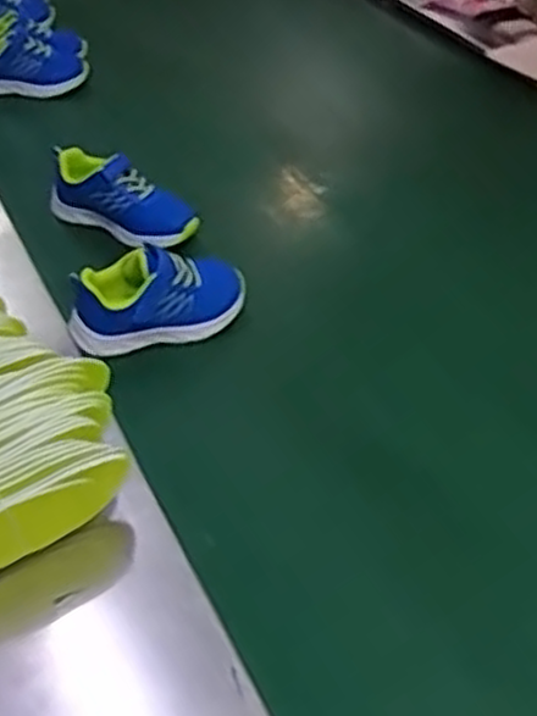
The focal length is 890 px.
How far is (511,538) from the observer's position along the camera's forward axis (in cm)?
82.7

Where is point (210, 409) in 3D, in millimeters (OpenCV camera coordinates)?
(-55, 46, 817)

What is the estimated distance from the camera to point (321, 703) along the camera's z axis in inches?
32.56

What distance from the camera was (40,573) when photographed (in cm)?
59.1

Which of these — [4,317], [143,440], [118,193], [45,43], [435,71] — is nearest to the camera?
[4,317]

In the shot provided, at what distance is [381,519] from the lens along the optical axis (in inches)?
32.88

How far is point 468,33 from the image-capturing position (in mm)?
1440

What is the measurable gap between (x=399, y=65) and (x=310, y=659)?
1002mm

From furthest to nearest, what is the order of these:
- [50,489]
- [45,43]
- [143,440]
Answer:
1. [45,43]
2. [143,440]
3. [50,489]

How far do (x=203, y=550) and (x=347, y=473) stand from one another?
14.8 centimetres

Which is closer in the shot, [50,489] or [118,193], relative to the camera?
[50,489]

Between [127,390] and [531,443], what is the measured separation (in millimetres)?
360

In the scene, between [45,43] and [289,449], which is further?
[45,43]

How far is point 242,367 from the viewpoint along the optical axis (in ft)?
2.710

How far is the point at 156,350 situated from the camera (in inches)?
31.57

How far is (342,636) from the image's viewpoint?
0.834 meters

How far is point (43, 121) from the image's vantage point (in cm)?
115.0

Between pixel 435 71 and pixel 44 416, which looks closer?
pixel 44 416

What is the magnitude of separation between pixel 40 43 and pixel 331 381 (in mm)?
639

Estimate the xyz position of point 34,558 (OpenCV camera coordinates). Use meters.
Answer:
(-0.156, 0.132, 0.584)

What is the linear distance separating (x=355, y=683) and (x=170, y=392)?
305mm

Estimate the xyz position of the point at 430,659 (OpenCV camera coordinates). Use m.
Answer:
(0.137, 0.263, 0.827)

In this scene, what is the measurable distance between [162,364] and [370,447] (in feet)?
0.663
